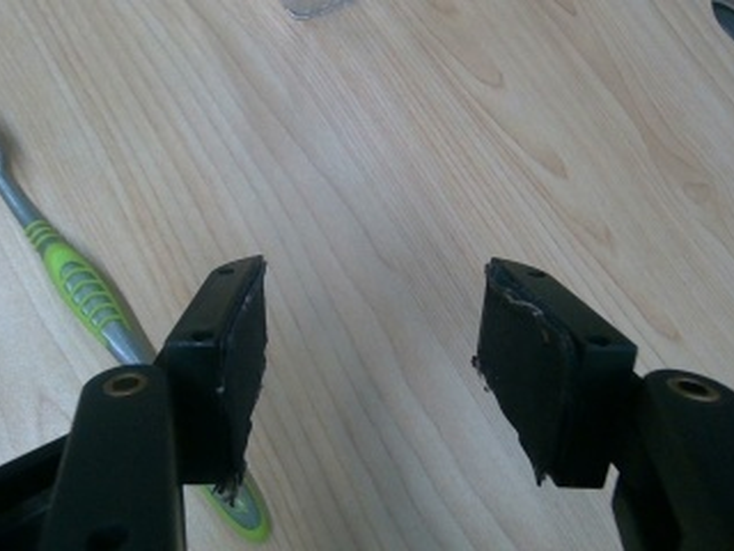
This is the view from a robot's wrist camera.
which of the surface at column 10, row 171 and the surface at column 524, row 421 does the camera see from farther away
The surface at column 10, row 171
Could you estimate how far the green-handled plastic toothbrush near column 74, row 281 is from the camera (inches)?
6.0 in
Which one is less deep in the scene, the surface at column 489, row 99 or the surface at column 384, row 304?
The surface at column 384, row 304
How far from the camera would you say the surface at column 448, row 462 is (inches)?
7.2 in
